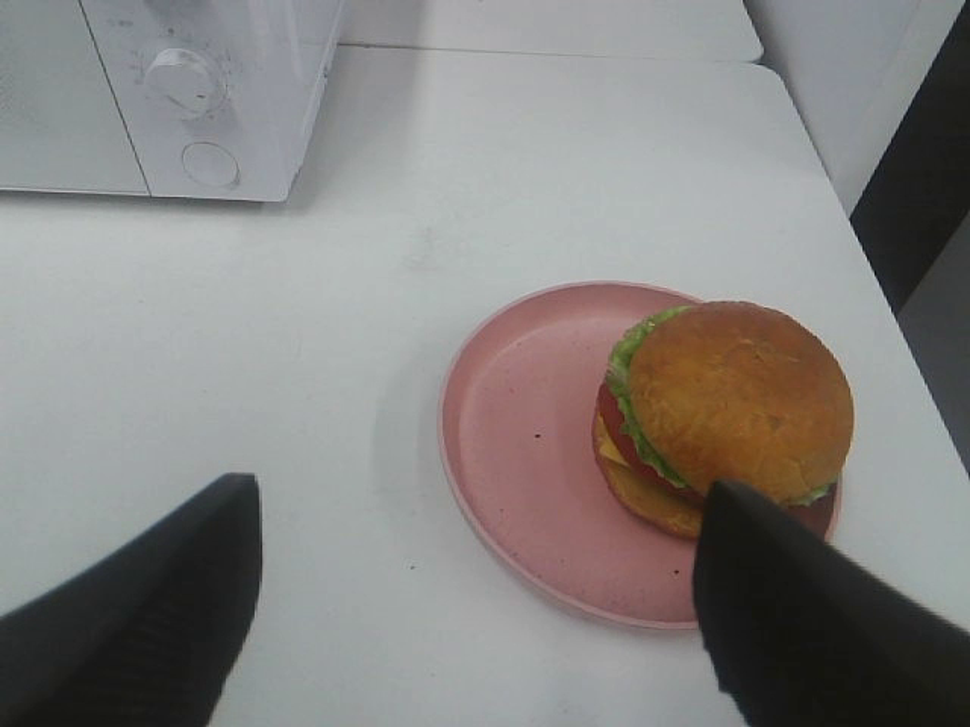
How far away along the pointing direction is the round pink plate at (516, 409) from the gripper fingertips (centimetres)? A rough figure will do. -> 28 centimetres
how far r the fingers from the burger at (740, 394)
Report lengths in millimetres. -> 230 millimetres
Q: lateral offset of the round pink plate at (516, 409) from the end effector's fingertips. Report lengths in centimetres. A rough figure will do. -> 2 centimetres to the right
